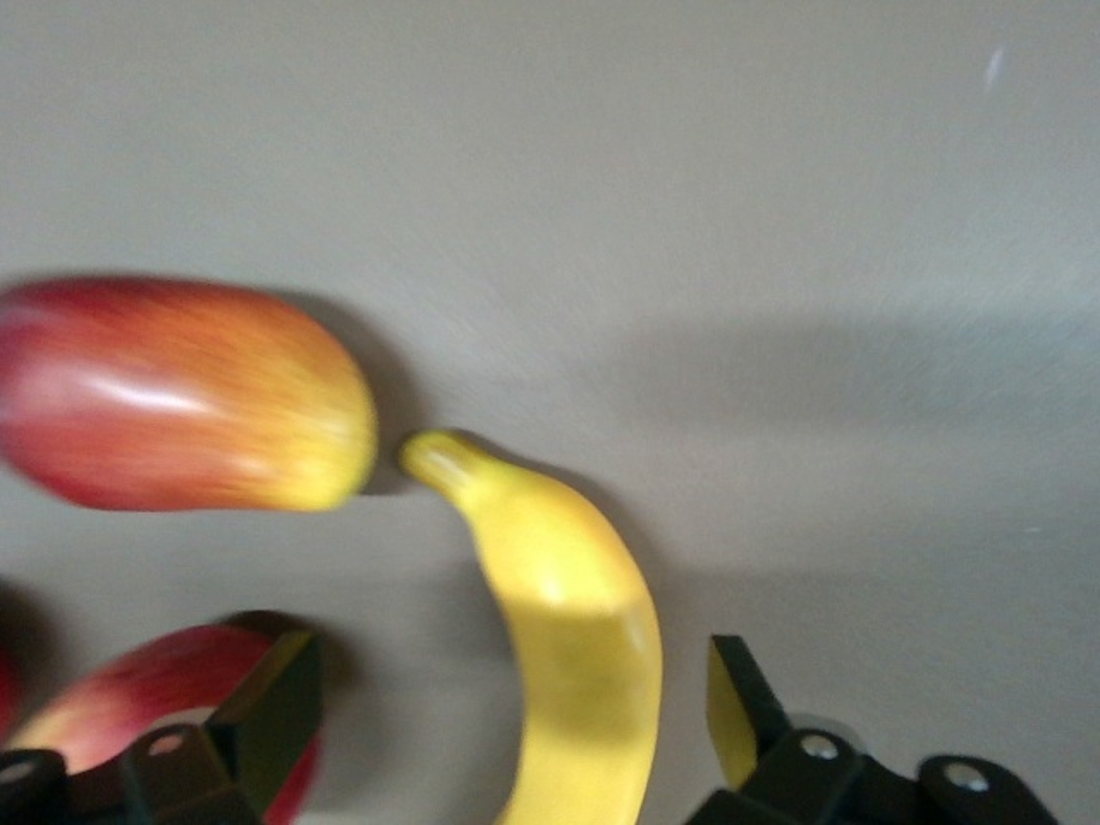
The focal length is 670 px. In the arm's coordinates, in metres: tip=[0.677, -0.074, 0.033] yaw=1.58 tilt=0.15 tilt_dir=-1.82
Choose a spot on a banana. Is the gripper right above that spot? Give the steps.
Banana: pixel (576, 635)
Spot straight below the gripper: (518, 661)
Gap right in the picture ~ 0.015 m
Gap up in the picture ~ 0.009 m
Picture right, in the arm's axes = (cos(yaw), sin(yaw)) = (cos(1.58), sin(1.58)) = (-0.009, 1.000)
Picture up, in the arm's axes = (-sin(yaw), cos(yaw)) = (-1.000, -0.009)
Move = gap right * picture right + gap up * picture up = 0.015 * (-0.009, 1.000) + 0.009 * (-1.000, -0.009) = (-0.009, 0.015) m
Goal = tip + move = (0.677, -0.074) + (-0.009, 0.015) = (0.668, -0.059) m
Distance to move = sqrt((-0.009)**2 + 0.015**2) = 0.017 m
Lined up (within 0.02 m)? 0.017 < 0.02, so yes
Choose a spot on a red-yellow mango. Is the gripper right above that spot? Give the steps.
Red-yellow mango: pixel (181, 396)
Spot straight below the gripper: (518, 661)
Gap right in the picture ~ -0.075 m
Gap up in the picture ~ 0.070 m
Picture right, in the arm's axes = (cos(yaw), sin(yaw)) = (cos(1.58), sin(1.58)) = (-0.009, 1.000)
Picture up, in the arm's axes = (-sin(yaw), cos(yaw)) = (-1.000, -0.009)
Move = gap right * picture right + gap up * picture up = -0.075 * (-0.009, 1.000) + 0.070 * (-1.000, -0.009) = (-0.069, -0.076) m
Goal = tip + move = (0.677, -0.074) + (-0.069, -0.076) = (0.608, -0.150) m
Distance to move = sqrt((-0.069)**2 + (-0.076)**2) = 0.103 m
Lined up (within 0.02 m)? 0.103 >= 0.02, so no
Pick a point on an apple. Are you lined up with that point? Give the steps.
Apple: pixel (146, 714)
Spot straight below the gripper: (518, 661)
Gap right in the picture ~ -0.089 m
Gap up in the picture ~ -0.008 m
Picture right, in the arm's axes = (cos(yaw), sin(yaw)) = (cos(1.58), sin(1.58)) = (-0.009, 1.000)
Picture up, in the arm's axes = (-sin(yaw), cos(yaw)) = (-1.000, -0.009)
Move = gap right * picture right + gap up * picture up = -0.089 * (-0.009, 1.000) + (-0.008) * (-1.000, -0.009) = (0.009, -0.089) m
Goal = tip + move = (0.677, -0.074) + (0.009, -0.089) = (0.686, -0.163) m
Distance to move = sqrt(0.009**2 + (-0.089)**2) = 0.089 m
Lined up (within 0.02 m)? 0.089 >= 0.02, so no
